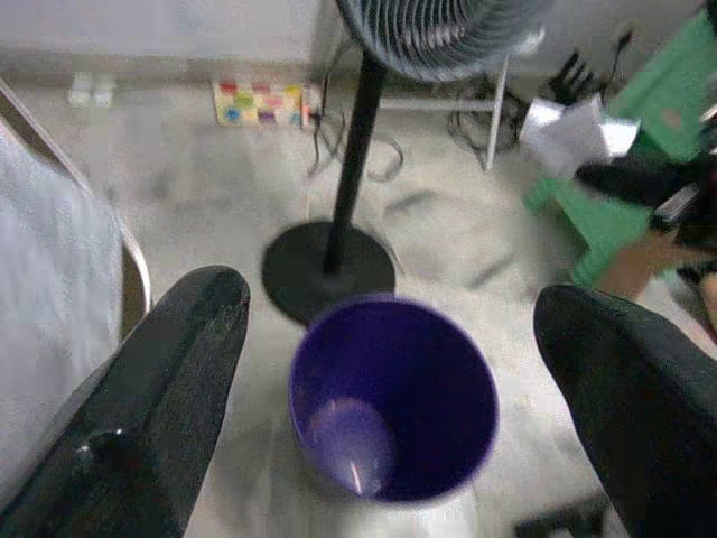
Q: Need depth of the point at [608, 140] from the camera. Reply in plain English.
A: Approximately 316 mm.
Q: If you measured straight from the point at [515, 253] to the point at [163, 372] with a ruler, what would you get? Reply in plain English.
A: 1187 mm
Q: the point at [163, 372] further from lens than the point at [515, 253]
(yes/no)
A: no
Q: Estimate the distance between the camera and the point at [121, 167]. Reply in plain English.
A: The camera is 1027 mm from the point at [121, 167].
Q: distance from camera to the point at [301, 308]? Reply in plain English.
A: Around 922 mm.
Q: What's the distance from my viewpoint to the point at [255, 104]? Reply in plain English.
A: I'd estimate 1257 mm.
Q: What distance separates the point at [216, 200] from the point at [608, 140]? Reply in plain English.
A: Estimated: 888 mm.
